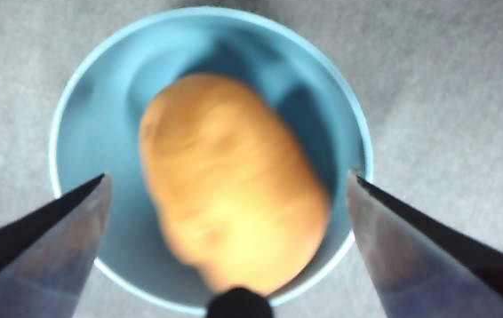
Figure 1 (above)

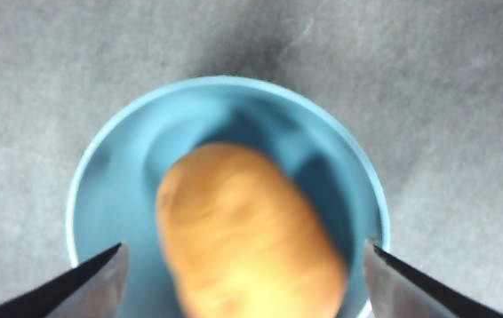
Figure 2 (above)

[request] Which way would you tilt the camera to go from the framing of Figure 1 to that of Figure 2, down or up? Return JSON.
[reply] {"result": "up"}
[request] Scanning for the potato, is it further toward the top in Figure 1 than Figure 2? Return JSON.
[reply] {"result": "yes"}
